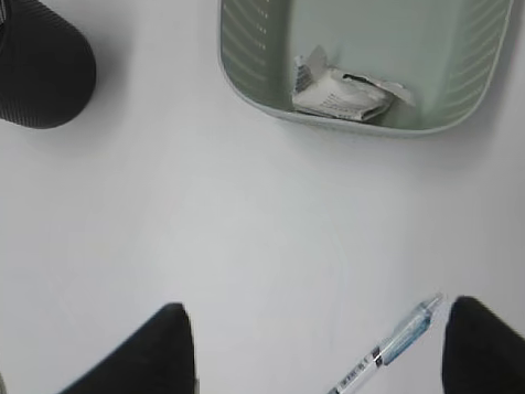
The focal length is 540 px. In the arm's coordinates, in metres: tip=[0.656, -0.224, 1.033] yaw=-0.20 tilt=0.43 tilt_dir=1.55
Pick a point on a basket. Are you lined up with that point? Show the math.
Basket: pixel (431, 39)
Where the gripper would land: (343, 265)
Offset right in the picture ≈ 0.060 m
Offset up in the picture ≈ 0.152 m
Picture right, in the arm's axes = (cos(yaw), sin(yaw)) = (cos(-0.20), sin(-0.20)) = (0.980, -0.199)
Picture up, in the arm's axes = (-sin(yaw), cos(yaw)) = (0.199, 0.980)
Move = offset right × picture right + offset up × picture up = 0.060 × (0.980, -0.199) + 0.152 × (0.199, 0.980) = (0.089, 0.137) m
Target = tip + move = (0.656, -0.224) + (0.089, 0.137) = (0.745, -0.087) m
Length of the move = √(0.089² + 0.137²) = 0.163 m
Lined up (within 0.02 m)? 0.163 ≥ 0.02, so no
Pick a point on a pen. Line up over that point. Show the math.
Pen: pixel (417, 321)
Where the gripper would land: (343, 265)
Offset right in the picture ≈ 0.049 m
Offset up in the picture ≈ -0.037 m
Picture right, in the arm's axes = (cos(yaw), sin(yaw)) = (cos(-0.20), sin(-0.20)) = (0.980, -0.199)
Picture up, in the arm's axes = (-sin(yaw), cos(yaw)) = (0.199, 0.980)
Move = offset right × picture right + offset up × picture up = 0.049 × (0.980, -0.199) + (-0.037) × (0.199, 0.980) = (0.041, -0.046) m
Target = tip + move = (0.656, -0.224) + (0.041, -0.046) = (0.697, -0.270) m
Length of the move = √(0.041² + (-0.046)²) = 0.062 m
Already lined up (within 0.02 m)? 0.062 ≥ 0.02, so no
